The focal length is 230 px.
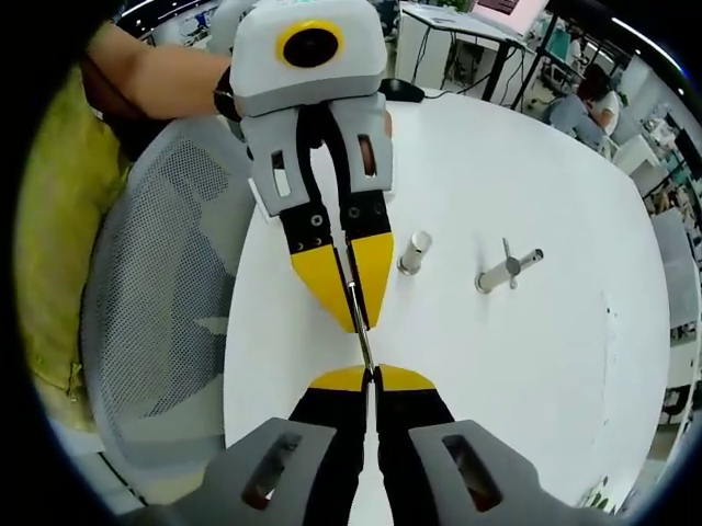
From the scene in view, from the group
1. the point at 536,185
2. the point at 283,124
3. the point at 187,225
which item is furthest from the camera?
the point at 536,185

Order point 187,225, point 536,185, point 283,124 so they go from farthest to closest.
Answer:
point 536,185
point 187,225
point 283,124

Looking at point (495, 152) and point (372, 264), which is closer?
point (372, 264)

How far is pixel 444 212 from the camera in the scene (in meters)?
0.281

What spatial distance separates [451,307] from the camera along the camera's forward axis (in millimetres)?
240

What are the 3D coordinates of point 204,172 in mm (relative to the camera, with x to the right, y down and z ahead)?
(-203, -117, 225)

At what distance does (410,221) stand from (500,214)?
0.137 meters

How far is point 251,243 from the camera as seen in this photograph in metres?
0.265

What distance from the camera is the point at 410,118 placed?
1.146 feet

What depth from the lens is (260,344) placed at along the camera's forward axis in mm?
225

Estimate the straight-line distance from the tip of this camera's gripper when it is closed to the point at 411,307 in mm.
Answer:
125

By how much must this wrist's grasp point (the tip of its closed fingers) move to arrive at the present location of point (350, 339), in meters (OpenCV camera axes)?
(-0.019, 0.014, 0.104)

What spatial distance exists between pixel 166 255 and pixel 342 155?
223 mm

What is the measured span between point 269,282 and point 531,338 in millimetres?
325

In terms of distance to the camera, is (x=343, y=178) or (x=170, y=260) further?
(x=170, y=260)

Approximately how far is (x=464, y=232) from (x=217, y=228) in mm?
317

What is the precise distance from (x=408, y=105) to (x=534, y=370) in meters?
0.482

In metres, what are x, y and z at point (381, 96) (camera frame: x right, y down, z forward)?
(0.009, -0.095, 0.107)

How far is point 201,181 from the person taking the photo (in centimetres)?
22.2

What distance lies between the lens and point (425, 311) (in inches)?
9.41

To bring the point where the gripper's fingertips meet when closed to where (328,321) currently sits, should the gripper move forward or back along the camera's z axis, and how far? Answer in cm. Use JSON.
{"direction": "forward", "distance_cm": 11.0}

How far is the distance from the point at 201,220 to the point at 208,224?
13mm

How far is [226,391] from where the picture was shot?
0.203 meters

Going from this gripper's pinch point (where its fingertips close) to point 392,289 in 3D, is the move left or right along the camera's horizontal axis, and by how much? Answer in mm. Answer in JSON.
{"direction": "right", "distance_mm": 25}

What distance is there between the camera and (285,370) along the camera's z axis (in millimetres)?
216

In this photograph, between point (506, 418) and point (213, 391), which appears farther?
point (213, 391)

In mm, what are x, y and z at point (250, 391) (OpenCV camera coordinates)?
(-126, 139, 205)
